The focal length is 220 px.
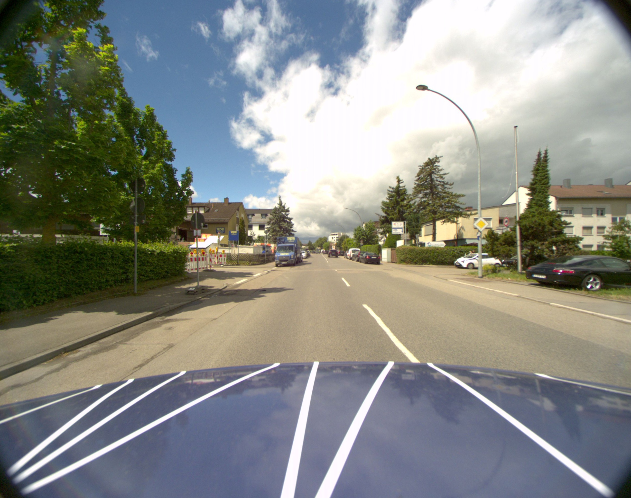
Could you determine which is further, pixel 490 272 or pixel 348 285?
pixel 490 272

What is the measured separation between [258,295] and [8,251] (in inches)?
239

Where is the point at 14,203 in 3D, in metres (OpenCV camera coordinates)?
(-7.46, -1.19, 5.48)

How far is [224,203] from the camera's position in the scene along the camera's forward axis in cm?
4421

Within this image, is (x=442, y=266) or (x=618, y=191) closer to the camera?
(x=442, y=266)

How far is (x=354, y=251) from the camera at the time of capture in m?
34.2

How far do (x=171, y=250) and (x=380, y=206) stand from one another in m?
27.5

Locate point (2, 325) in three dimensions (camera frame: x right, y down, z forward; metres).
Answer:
(-6.52, 1.54, 4.60)

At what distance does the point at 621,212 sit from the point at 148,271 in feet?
183

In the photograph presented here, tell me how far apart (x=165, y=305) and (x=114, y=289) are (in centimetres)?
248

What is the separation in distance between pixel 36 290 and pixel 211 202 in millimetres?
43079

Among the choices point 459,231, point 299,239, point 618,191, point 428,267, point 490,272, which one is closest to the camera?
point 490,272

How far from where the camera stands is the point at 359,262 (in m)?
26.9

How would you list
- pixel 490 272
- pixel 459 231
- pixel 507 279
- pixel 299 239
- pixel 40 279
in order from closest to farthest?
pixel 40 279, pixel 507 279, pixel 490 272, pixel 299 239, pixel 459 231

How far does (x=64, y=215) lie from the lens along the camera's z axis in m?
5.34

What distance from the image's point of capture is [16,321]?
4.85 metres

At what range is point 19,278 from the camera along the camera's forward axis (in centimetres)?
496

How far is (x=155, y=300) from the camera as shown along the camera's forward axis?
293 inches

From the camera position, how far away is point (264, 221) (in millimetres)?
54959

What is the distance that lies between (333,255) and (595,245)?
38569 mm

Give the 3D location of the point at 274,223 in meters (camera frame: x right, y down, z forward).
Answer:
(-8.58, -5.78, 45.10)

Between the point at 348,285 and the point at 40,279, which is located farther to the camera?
the point at 348,285

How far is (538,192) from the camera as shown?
2274cm
